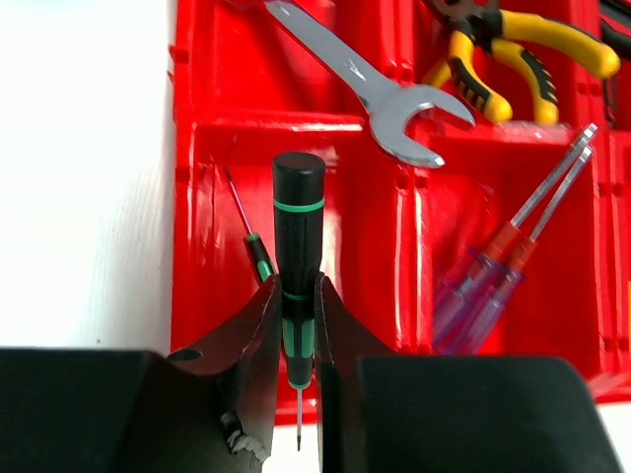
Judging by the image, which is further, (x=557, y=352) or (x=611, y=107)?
(x=611, y=107)

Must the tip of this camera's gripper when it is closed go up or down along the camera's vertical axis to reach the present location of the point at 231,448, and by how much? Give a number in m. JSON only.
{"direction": "down", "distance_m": 0.020}

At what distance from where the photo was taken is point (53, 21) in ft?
0.860

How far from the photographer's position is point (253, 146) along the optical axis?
0.219m

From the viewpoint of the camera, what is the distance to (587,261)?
22.3 centimetres

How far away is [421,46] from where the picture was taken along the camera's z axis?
29.7 centimetres

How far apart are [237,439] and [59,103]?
0.921ft

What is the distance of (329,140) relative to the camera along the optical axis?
0.205 m

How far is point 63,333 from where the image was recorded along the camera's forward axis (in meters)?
0.247

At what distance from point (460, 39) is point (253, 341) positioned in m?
0.240

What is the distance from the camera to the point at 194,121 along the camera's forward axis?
0.614 feet

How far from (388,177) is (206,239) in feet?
0.404

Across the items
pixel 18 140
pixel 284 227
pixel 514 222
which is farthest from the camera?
pixel 18 140

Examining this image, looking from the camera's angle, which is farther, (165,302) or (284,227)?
(165,302)

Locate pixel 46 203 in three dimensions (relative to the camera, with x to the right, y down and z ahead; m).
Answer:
(-0.177, -0.026, 0.252)

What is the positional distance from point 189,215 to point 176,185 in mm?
15

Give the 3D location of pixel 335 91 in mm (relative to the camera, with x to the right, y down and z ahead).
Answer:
(15, -112, 284)

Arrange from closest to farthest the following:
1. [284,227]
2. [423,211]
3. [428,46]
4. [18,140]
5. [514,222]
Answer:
1. [284,227]
2. [423,211]
3. [514,222]
4. [18,140]
5. [428,46]

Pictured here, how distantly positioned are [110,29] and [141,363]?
0.310 m

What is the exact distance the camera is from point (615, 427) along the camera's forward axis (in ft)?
0.988

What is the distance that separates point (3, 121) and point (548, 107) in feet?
1.112

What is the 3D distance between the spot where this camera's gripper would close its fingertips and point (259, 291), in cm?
2.8

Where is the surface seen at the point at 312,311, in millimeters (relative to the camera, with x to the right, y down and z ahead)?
(-1, 25, 139)

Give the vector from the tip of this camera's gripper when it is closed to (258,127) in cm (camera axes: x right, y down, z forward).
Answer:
(-2.2, -7.4, 4.5)

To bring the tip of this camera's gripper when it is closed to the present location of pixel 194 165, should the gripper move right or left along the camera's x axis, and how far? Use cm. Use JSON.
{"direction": "left", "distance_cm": 5.3}

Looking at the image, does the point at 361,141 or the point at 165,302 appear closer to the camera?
the point at 361,141

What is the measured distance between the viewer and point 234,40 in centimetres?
27.7
